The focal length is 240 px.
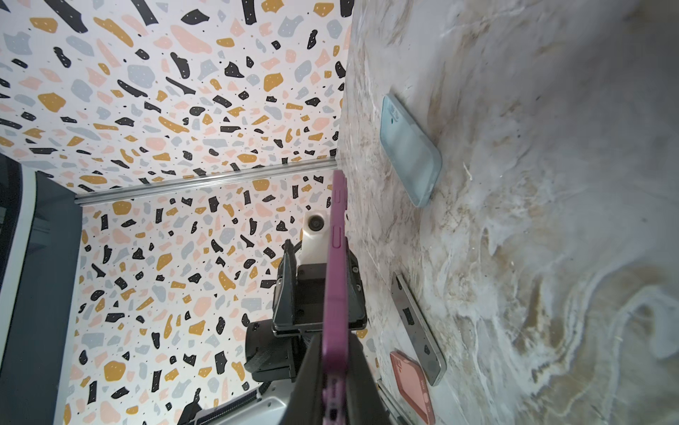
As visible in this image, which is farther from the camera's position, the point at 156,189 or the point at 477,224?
the point at 156,189

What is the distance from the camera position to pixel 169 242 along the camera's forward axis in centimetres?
85.2

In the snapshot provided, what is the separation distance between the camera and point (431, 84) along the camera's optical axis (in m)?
0.240

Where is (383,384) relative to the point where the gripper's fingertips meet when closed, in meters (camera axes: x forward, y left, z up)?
(0.571, -0.135, -0.405)

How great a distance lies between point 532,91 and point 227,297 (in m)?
0.893

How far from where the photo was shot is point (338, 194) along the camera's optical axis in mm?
135

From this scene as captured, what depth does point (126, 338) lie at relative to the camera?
76.1 centimetres

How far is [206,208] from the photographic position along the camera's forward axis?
2.928 ft

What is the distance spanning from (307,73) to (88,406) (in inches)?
43.18

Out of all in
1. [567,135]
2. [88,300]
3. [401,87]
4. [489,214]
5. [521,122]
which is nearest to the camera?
[567,135]

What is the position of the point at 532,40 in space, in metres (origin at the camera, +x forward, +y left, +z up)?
(0.137, -0.114, 0.092)

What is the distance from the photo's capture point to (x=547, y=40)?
0.130 metres

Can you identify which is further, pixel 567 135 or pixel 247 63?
pixel 247 63

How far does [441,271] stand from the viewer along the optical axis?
10.68 inches

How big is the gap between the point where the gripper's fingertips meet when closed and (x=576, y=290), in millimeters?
142

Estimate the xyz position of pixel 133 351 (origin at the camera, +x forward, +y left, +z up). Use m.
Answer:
(0.750, 0.636, -0.415)

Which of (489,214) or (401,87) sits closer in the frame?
(489,214)

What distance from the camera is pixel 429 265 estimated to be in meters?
0.300

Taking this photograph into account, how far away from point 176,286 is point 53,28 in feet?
2.201

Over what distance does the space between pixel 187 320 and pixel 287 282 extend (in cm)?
77.4

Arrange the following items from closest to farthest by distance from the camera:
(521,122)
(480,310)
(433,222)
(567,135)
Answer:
(567,135), (521,122), (480,310), (433,222)

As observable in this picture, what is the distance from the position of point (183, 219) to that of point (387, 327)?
78.9 cm

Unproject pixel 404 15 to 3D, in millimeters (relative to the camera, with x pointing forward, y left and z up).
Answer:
(272, -80, 209)

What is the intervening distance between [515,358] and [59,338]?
1169mm

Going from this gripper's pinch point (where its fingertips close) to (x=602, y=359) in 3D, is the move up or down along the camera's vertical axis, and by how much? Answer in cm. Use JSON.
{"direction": "down", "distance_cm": 2.3}

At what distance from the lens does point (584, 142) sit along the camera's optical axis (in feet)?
0.393

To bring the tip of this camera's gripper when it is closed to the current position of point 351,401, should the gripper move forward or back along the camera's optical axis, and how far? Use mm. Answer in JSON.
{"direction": "back", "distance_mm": 30}
